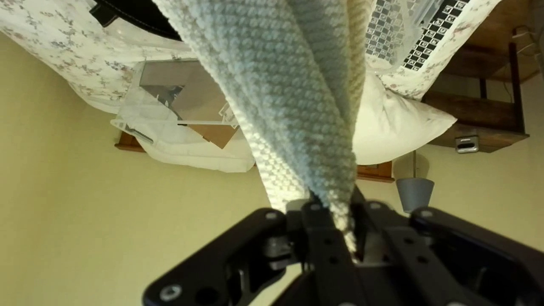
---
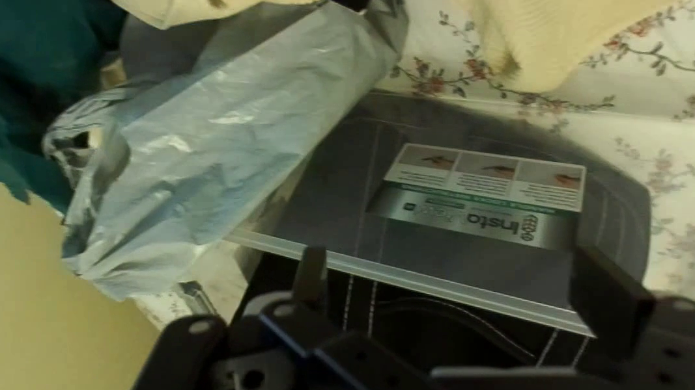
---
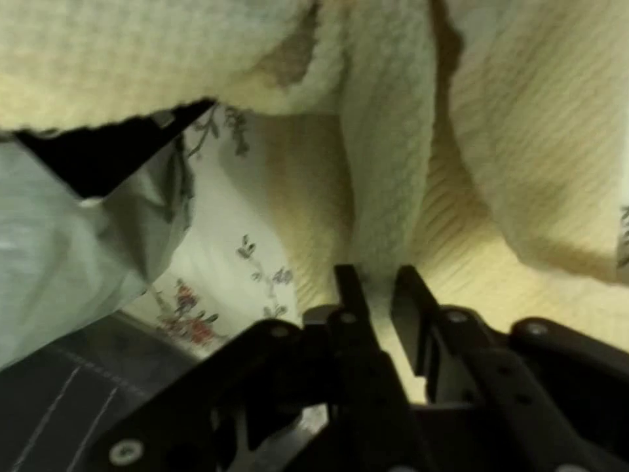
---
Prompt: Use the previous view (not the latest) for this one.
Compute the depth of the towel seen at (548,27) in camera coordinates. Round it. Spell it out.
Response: forty-one centimetres

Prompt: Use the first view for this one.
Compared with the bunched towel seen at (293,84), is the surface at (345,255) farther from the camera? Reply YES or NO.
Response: NO

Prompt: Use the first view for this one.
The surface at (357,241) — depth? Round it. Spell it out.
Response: thirteen centimetres

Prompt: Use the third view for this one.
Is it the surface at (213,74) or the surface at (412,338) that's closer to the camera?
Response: the surface at (213,74)

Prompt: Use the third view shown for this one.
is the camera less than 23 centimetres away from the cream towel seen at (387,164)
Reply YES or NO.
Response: YES

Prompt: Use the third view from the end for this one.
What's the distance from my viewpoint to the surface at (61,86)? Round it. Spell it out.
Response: one hundred sixty-three centimetres

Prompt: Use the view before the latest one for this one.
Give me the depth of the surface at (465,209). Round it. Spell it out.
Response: thirty-six centimetres

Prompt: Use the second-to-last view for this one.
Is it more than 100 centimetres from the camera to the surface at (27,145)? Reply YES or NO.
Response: NO

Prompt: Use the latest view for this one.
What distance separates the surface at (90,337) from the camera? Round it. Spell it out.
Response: twenty-nine centimetres

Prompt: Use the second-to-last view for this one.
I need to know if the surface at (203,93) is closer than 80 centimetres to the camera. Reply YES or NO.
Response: YES

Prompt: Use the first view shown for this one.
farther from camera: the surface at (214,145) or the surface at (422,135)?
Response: the surface at (214,145)

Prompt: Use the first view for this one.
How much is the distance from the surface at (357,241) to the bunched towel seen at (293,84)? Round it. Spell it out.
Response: seven centimetres

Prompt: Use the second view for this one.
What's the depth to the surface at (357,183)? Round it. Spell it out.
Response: forty-three centimetres

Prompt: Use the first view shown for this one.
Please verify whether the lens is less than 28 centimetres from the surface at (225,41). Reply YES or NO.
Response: YES

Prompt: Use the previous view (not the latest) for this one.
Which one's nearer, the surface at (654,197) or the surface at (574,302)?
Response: the surface at (574,302)

